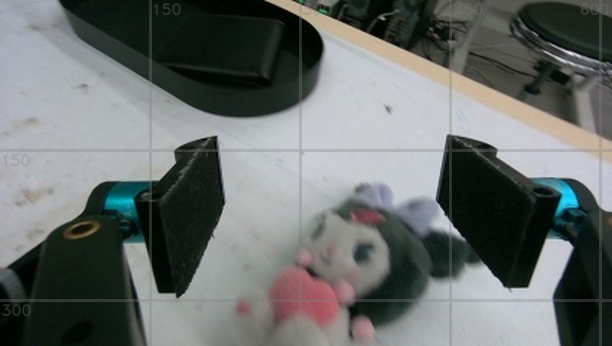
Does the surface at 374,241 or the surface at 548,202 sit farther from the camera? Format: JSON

{"result": "surface at 374,241"}

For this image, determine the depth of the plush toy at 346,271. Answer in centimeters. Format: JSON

{"result_cm": 14.4}

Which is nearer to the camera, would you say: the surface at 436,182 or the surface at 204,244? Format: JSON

{"result": "surface at 204,244"}

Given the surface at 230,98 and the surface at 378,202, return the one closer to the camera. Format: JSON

{"result": "surface at 378,202"}

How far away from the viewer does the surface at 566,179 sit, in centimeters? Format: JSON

{"result_cm": 8.7}

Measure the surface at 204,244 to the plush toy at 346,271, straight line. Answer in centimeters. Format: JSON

{"result_cm": 7.5}

